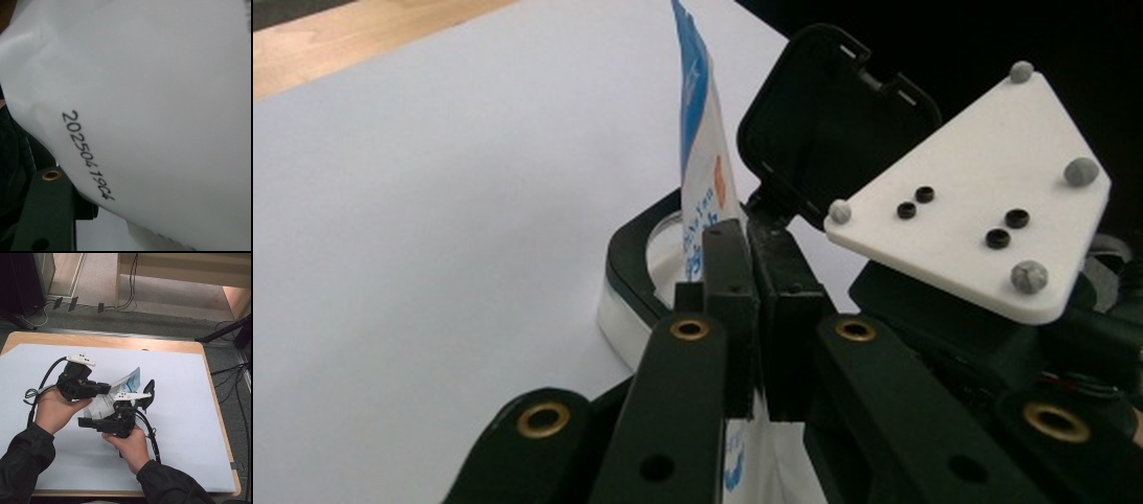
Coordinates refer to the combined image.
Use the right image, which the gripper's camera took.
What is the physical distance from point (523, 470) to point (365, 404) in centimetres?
21.5

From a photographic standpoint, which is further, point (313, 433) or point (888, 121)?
point (313, 433)

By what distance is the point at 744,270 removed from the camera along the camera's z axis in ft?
0.305

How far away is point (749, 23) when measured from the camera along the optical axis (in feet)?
1.462

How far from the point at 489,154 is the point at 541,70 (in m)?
0.091

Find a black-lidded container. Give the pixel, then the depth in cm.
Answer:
[810,115], 19.6 cm

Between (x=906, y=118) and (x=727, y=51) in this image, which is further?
(x=727, y=51)

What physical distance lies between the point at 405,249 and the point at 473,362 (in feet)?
0.258

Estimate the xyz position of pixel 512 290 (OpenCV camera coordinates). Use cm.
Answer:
(-10.4, 2.2, 25.5)

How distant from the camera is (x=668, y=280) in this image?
0.197 meters

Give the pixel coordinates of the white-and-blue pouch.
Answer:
[699, 158]

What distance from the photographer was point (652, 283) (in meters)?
0.189

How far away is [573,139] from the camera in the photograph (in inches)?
12.57

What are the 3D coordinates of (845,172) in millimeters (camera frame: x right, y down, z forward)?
(64, -34, 197)

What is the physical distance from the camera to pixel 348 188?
261mm

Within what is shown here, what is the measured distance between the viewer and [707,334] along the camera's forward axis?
0.074 metres

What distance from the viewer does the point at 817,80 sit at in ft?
0.617
